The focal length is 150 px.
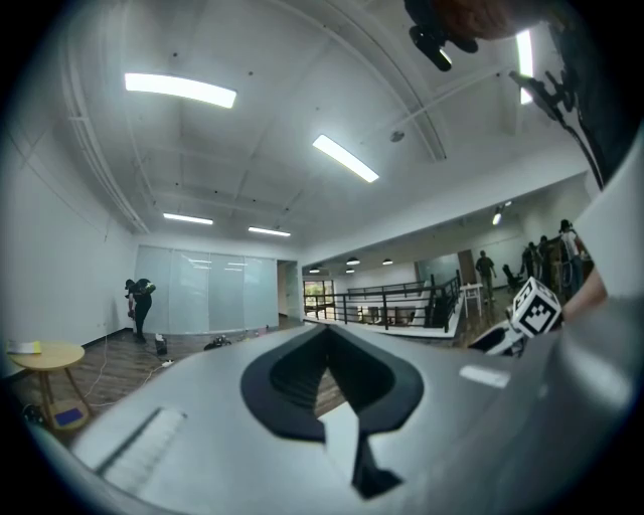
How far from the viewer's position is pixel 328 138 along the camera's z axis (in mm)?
1383

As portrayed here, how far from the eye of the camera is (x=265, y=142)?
2.103 meters

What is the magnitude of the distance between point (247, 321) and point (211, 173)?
3.766m

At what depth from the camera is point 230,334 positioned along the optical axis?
3.253 m

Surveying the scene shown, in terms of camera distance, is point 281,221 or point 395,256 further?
point 395,256

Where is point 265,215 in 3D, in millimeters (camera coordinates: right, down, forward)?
(-1671, -1154, 4272)

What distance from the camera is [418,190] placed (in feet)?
8.377

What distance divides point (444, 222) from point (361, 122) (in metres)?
2.148

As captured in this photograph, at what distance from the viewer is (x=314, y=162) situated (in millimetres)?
2679

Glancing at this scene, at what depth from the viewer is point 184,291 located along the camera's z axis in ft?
9.811

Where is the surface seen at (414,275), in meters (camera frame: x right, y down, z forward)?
(3.631, 0.804, 5.448)

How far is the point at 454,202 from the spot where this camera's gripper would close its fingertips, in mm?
3118

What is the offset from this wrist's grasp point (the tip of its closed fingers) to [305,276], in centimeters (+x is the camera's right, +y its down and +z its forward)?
(-67.5, 81.5, 600.6)

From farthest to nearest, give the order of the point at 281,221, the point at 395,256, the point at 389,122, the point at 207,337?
the point at 395,256 → the point at 281,221 → the point at 207,337 → the point at 389,122

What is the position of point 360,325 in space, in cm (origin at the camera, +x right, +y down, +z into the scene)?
(95.5, 174.0, 348.6)

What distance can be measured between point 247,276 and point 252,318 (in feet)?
4.002

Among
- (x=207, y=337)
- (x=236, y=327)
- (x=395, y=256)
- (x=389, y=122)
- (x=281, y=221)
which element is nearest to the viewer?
(x=389, y=122)

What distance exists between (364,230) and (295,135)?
7.957 feet

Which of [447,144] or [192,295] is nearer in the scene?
[447,144]

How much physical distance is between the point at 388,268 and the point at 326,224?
139.45 inches

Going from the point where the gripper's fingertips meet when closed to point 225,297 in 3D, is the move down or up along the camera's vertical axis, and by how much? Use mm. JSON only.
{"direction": "down", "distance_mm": 1091}

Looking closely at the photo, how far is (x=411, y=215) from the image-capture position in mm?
2657

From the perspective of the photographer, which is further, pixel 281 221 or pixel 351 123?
pixel 281 221

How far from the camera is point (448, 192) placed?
83.56 inches

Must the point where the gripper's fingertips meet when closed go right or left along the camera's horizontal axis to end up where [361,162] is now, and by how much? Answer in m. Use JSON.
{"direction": "right", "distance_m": 0.501}

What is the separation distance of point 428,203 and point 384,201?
3.084 ft

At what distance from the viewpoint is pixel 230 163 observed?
7.808ft
